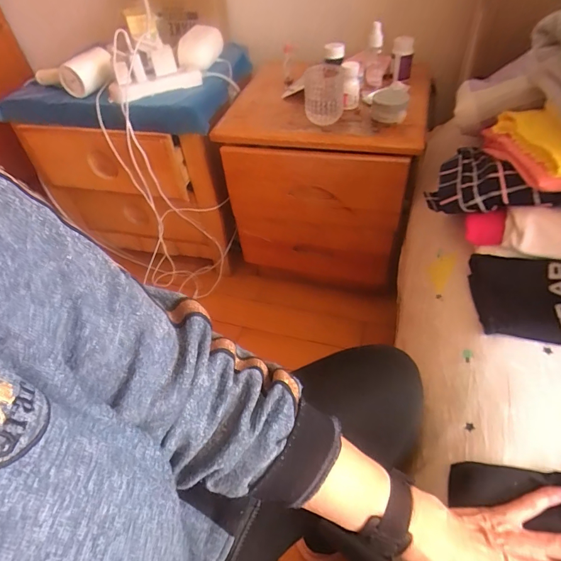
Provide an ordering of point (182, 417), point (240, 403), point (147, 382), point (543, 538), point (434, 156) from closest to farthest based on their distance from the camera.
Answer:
point (147, 382) → point (182, 417) → point (240, 403) → point (543, 538) → point (434, 156)

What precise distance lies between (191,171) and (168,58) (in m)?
0.232

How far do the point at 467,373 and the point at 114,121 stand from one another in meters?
0.805

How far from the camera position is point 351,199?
79.4cm

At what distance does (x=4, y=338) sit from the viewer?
171 mm

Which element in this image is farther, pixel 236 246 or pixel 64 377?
pixel 236 246

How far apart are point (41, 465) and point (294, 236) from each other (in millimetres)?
796

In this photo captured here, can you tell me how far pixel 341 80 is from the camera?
0.731m

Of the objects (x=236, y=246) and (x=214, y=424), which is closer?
(x=214, y=424)

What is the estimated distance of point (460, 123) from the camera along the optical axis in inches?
25.99

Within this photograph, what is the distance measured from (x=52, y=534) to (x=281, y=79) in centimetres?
93.2

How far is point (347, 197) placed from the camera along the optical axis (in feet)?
2.613

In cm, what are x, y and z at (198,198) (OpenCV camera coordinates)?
(-19.3, -19.3, 93.7)

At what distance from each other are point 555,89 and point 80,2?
1080mm

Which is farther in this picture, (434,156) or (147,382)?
(434,156)

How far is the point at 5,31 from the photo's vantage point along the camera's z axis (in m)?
1.305

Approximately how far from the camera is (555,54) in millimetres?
502

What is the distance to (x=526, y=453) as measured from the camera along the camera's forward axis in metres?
0.394

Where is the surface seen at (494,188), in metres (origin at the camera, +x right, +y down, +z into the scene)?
(0.290, -0.124, 0.540)

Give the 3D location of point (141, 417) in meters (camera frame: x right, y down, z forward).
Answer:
(-0.082, 0.081, 0.235)

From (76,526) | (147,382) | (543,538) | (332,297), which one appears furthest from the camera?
(332,297)

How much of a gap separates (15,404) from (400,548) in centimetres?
29.5

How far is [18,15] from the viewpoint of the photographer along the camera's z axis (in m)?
1.204
